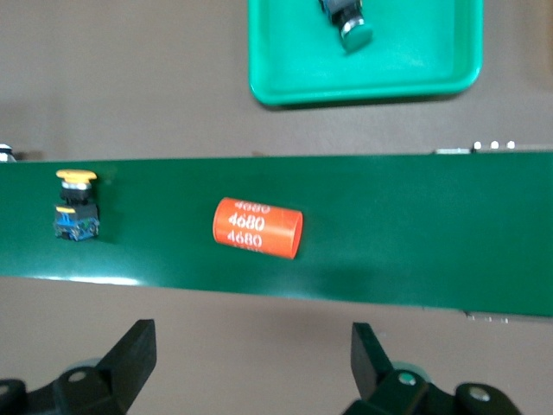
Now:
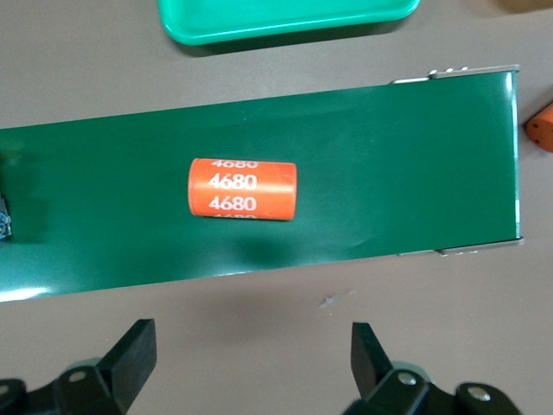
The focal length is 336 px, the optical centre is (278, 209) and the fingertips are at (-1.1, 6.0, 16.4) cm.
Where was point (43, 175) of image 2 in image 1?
[124, 194]
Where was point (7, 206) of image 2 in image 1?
[98, 213]
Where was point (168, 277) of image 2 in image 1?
[194, 286]
